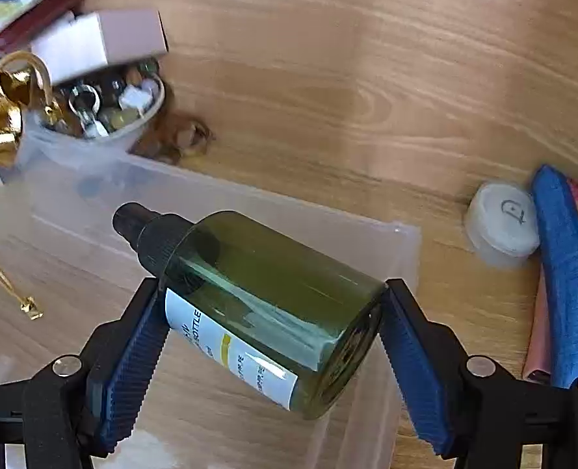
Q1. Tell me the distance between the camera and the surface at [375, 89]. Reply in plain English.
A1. About 26.5 cm.

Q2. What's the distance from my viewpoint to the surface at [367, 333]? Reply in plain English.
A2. Its depth is about 10.6 cm.

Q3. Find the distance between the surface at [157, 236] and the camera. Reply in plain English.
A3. I'd say 11.3 cm.

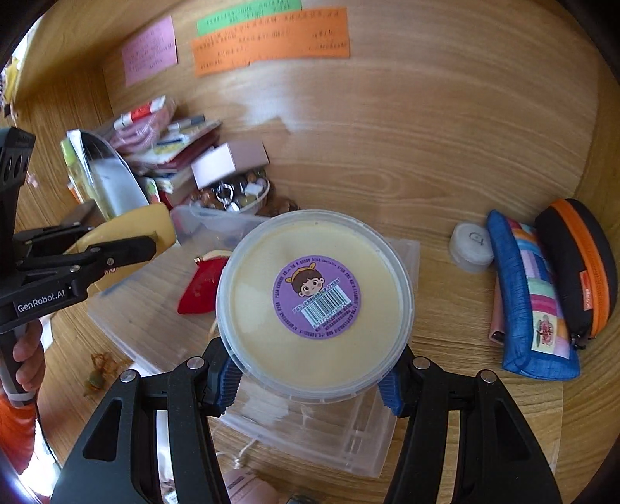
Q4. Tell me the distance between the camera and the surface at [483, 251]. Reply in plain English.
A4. About 22.9 cm.

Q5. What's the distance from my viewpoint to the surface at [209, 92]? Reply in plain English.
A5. Its depth is about 25.4 cm.

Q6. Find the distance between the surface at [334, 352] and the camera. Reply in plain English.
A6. I'd say 7.3 cm.

